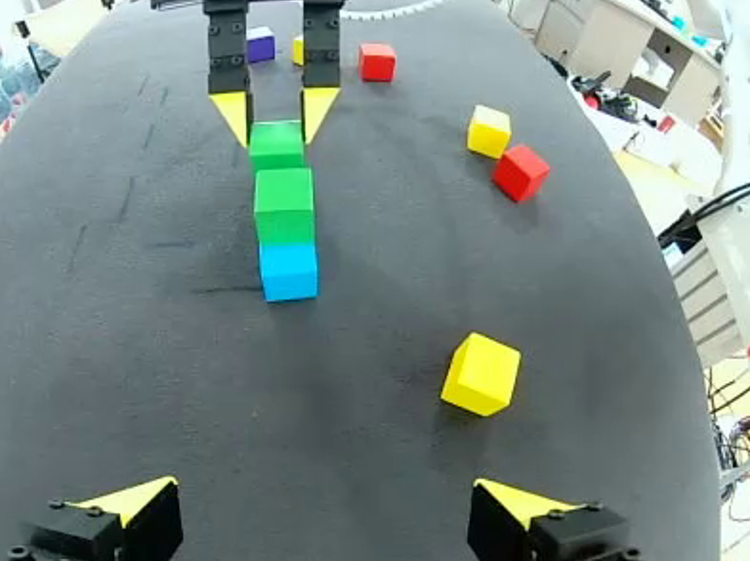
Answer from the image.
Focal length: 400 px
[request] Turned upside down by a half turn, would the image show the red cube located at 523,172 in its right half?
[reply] no
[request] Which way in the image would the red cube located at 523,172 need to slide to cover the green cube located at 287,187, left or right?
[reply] left
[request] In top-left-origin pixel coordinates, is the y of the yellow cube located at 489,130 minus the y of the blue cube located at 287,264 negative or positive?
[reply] negative
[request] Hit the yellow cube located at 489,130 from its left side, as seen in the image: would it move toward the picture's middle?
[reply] no
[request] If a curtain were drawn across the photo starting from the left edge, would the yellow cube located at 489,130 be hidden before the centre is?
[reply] no
